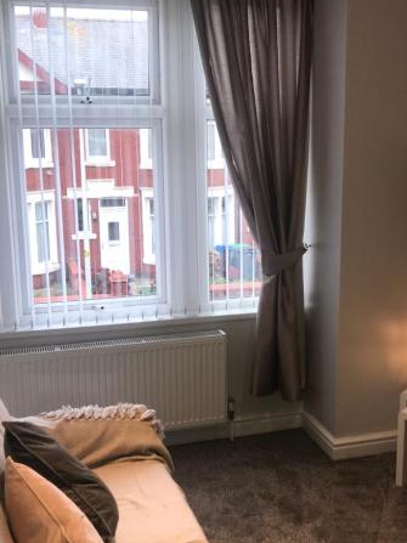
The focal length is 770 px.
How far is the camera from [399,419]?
139 inches

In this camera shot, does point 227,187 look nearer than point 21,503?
No

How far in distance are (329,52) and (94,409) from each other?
1.98 m

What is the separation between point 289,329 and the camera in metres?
3.92

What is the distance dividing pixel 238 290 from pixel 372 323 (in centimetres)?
73

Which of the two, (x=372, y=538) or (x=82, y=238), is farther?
(x=82, y=238)

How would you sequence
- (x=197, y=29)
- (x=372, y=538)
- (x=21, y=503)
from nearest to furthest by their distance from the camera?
(x=21, y=503) → (x=372, y=538) → (x=197, y=29)

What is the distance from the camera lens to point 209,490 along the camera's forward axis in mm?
3536

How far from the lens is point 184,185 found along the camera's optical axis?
387 centimetres

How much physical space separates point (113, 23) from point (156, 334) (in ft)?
4.93

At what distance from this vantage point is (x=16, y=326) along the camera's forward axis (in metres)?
3.75

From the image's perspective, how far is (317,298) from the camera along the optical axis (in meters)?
3.95

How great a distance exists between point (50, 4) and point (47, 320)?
1.45m

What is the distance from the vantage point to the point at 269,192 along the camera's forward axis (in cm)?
382

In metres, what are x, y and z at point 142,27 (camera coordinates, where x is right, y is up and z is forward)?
(-0.28, 1.15, 3.70)

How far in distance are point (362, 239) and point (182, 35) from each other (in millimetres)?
1299

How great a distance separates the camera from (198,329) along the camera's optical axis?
399 centimetres

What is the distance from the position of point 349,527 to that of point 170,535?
1.13 m

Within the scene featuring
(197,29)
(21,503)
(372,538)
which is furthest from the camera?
(197,29)

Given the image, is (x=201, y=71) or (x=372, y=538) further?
(x=201, y=71)

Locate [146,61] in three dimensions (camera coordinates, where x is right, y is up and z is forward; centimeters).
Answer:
(-27, 100, 373)

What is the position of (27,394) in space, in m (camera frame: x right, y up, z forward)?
(-0.82, -0.57, 3.65)

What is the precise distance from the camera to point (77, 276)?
379 cm
